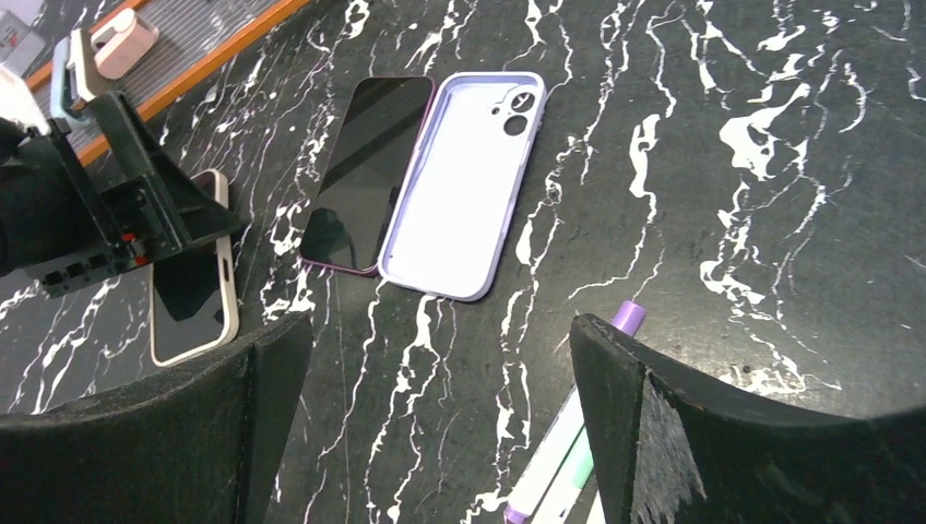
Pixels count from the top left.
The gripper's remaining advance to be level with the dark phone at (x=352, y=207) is 16 cm.
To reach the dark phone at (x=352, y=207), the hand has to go left.
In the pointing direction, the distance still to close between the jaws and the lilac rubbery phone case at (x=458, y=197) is 14 cm.
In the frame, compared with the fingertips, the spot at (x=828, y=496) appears lower.
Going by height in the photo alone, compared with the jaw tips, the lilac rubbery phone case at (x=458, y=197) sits higher.
